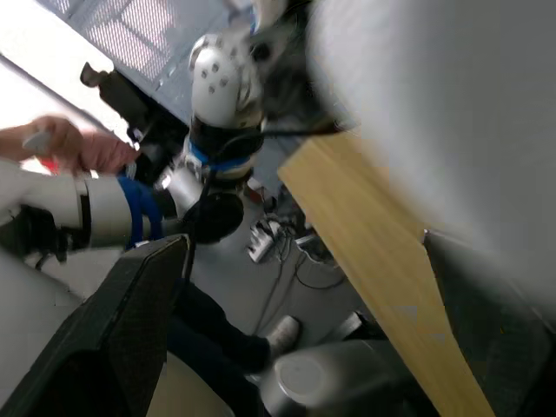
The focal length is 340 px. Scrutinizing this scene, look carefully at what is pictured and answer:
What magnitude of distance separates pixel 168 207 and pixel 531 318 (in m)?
0.310

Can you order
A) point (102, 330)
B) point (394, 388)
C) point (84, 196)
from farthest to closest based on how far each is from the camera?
point (394, 388)
point (84, 196)
point (102, 330)

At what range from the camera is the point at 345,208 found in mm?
555

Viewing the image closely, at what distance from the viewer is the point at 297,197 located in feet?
2.187

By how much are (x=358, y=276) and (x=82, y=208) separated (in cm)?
34.0

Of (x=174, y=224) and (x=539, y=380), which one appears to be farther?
(x=174, y=224)

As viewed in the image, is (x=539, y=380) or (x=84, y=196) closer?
(x=539, y=380)

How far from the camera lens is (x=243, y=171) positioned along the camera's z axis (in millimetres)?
339

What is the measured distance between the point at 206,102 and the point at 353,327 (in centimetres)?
83.7

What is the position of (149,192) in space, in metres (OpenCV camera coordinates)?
(-0.123, -0.016, 0.328)

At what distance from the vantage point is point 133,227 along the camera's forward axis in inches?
12.09

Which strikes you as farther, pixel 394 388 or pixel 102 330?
pixel 394 388

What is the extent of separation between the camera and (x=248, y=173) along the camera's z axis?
0.348 m

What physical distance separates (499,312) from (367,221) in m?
0.447

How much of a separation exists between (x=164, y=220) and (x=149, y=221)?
15 mm

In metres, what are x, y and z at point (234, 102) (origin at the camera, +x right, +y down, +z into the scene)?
(-0.035, -0.085, 0.272)

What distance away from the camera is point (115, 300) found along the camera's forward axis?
0.218 ft

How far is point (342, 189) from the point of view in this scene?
58.5 cm

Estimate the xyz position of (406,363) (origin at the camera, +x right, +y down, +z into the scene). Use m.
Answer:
(0.137, 0.165, 0.361)

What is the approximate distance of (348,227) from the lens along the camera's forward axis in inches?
20.66

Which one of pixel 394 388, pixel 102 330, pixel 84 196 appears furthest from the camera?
pixel 394 388

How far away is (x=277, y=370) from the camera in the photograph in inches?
18.69

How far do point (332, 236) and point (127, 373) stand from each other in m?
0.486
